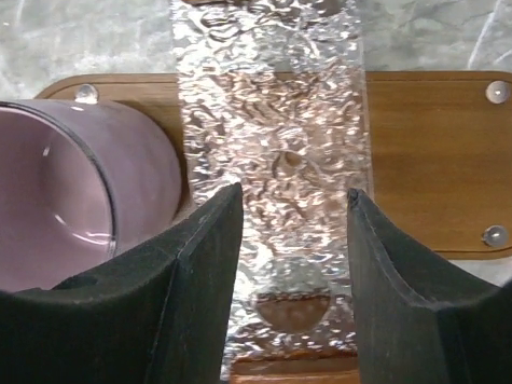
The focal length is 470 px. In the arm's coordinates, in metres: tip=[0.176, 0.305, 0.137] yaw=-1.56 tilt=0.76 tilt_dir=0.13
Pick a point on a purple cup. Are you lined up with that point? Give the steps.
Purple cup: at (7, 195)
Going straight down, the gripper lands at: (308, 172)
Gap right in the picture ≈ -0.145 m
Gap up in the picture ≈ -0.016 m
Picture right, in the arm's axes = (cos(yaw), sin(yaw)) = (cos(-1.56), sin(-1.56)) = (0.011, -1.000)
Picture up, in the arm's axes = (-sin(yaw), cos(yaw)) = (1.000, 0.011)
Move = gap right * picture right + gap up * picture up = -0.145 * (0.011, -1.000) + (-0.016) * (1.000, 0.011) = (-0.018, 0.145) m
Goal = tip + move = (0.176, 0.305) + (-0.018, 0.145) = (0.158, 0.450) m
Distance to move = sqrt((-0.018)^2 + 0.145^2) = 0.146 m
Lined up (within 0.02 m)? 0.146 >= 0.02, so no
